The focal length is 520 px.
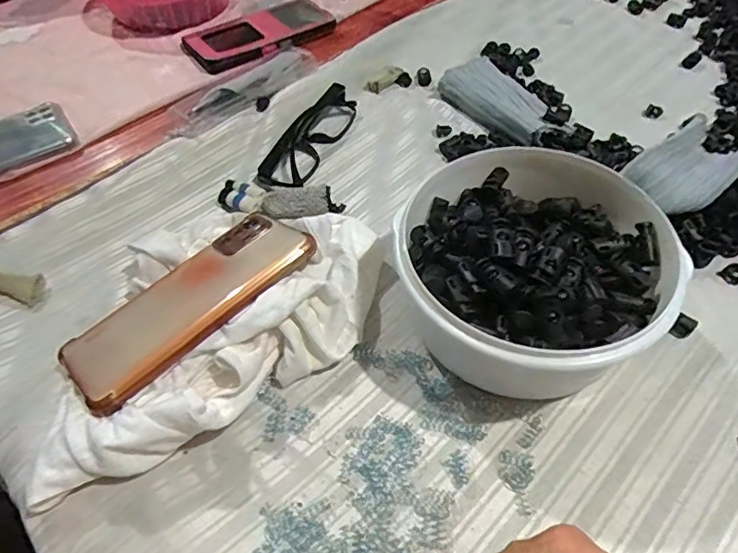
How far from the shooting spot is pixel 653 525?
0.908 feet

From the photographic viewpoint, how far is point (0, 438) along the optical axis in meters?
0.314

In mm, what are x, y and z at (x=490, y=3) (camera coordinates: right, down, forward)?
(152, -343, 642)

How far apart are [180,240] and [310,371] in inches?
5.54

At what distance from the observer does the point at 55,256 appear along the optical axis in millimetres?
405

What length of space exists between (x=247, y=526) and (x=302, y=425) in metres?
0.062

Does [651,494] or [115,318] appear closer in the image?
[651,494]

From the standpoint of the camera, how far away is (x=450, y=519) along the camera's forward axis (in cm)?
28.3

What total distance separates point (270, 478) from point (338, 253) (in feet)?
0.488

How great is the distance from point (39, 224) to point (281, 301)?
0.836 feet

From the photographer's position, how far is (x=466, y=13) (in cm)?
63.2

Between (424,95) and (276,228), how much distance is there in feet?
0.829

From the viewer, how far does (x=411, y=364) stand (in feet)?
1.100

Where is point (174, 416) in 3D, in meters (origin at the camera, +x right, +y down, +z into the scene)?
(-0.105, 0.075, 0.281)

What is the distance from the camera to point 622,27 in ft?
1.941

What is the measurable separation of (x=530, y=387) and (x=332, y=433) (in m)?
0.127

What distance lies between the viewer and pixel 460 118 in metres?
0.492

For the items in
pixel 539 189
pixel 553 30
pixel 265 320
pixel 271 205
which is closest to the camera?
pixel 265 320

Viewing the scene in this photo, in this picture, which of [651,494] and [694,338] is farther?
[694,338]

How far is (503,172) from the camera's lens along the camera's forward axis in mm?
354

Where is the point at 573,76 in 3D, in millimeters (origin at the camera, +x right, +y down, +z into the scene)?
(213, -208, 534)

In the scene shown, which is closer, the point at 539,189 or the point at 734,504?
the point at 734,504

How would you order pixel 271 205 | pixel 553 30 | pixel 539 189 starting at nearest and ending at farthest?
pixel 539 189
pixel 271 205
pixel 553 30
